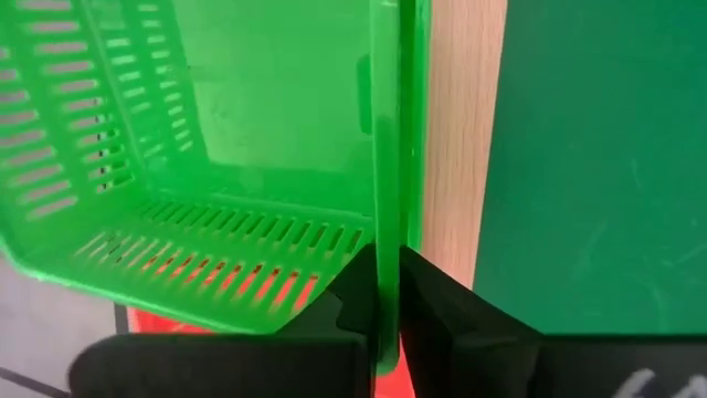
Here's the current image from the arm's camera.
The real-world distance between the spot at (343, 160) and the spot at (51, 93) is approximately 14.7 centimetres.
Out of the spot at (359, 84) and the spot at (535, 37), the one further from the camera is the spot at (535, 37).
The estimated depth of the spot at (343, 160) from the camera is 18.7 centimetres.
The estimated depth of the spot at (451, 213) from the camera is 19.2 centimetres.
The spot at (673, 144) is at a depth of 19.6 centimetres.
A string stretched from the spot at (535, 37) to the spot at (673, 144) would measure 9.6 centimetres.
